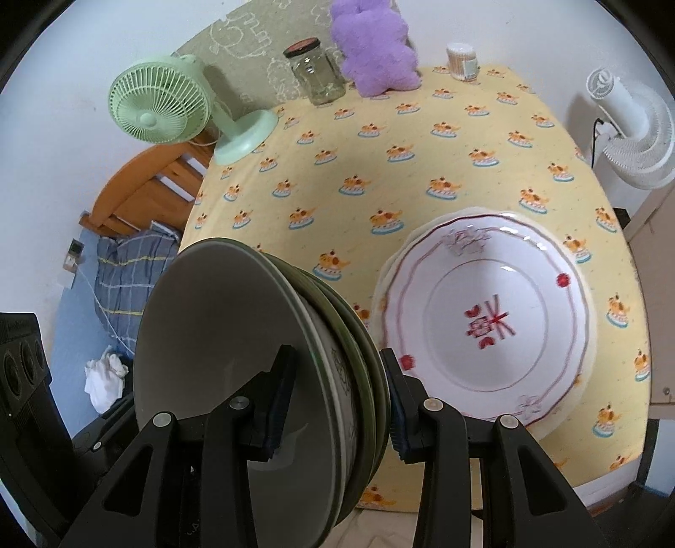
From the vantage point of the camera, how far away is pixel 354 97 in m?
0.405

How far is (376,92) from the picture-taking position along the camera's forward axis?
0.373 metres

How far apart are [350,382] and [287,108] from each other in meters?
0.594

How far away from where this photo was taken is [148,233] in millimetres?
875

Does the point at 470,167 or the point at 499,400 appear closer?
the point at 499,400

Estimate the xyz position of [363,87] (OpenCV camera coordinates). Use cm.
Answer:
(5.1, -36.9, 36.9)

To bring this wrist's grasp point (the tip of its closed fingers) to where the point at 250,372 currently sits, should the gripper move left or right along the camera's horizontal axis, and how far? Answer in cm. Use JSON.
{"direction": "left", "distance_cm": 4.8}

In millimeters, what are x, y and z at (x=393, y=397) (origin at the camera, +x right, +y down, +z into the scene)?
(21, 38, 84)

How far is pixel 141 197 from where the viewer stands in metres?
0.742

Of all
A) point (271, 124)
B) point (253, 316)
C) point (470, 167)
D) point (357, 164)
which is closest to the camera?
point (253, 316)

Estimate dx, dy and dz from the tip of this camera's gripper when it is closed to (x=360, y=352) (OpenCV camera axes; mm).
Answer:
(8, -14, -38)

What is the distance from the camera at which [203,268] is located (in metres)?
0.104

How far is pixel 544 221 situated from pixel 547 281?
0.099 meters

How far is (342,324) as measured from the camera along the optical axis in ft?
0.297

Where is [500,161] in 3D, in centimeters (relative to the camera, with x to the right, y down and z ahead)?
(21.3, -16.4, 25.6)

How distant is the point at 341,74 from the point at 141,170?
0.694 meters

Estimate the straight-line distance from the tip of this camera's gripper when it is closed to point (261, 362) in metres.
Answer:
0.041

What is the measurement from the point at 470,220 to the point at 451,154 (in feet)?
0.506

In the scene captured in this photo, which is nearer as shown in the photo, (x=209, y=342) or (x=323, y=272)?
(x=209, y=342)

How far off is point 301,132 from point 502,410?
1.624ft

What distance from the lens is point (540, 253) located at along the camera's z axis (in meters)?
0.169

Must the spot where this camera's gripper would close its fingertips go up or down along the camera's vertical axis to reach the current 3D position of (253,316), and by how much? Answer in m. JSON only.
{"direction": "up", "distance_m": 0.023}

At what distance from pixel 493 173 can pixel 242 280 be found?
1.021ft

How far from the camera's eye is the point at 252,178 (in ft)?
1.366

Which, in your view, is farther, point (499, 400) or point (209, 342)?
point (499, 400)

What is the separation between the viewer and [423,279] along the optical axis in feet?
0.683

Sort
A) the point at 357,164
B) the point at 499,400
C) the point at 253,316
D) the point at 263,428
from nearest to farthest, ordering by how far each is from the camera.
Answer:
the point at 263,428, the point at 253,316, the point at 499,400, the point at 357,164
